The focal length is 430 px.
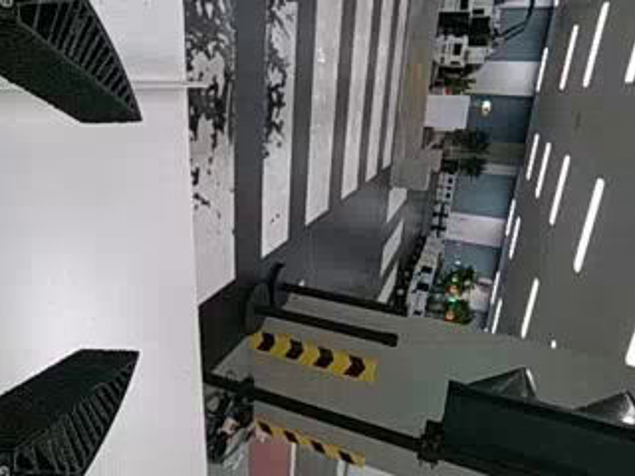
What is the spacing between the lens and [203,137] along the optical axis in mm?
1878

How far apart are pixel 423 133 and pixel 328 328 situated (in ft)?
24.45

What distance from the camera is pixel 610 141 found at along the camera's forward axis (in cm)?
555.4

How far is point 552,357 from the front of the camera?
108.42 inches

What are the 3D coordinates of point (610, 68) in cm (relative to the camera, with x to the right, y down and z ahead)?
(405.2, -236.2, 614.4)

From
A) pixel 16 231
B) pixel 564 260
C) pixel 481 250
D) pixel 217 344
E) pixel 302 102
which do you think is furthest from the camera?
pixel 481 250

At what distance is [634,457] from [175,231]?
165.5 centimetres

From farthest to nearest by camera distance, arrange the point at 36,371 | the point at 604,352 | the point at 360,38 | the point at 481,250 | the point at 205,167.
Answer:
the point at 481,250
the point at 604,352
the point at 360,38
the point at 205,167
the point at 36,371

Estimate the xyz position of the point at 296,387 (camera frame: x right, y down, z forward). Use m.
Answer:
(-0.136, 0.947, 2.713)

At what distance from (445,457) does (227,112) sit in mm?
1703

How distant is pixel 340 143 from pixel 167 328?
3394mm

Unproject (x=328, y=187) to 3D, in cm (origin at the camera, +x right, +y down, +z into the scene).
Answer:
(8.7, -43.6, 371.5)

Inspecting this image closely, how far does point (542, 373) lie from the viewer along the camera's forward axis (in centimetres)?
258.4

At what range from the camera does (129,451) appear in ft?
1.86

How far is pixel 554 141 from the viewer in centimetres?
924.6

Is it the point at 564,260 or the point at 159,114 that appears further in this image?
the point at 564,260

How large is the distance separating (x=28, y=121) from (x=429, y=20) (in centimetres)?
765.5

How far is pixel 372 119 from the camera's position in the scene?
4808mm

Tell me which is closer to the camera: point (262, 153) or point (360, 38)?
point (262, 153)

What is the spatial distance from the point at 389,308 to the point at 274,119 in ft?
4.54

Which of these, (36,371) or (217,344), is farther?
(217,344)

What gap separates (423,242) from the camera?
43.772 feet

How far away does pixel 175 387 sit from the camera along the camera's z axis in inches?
25.39
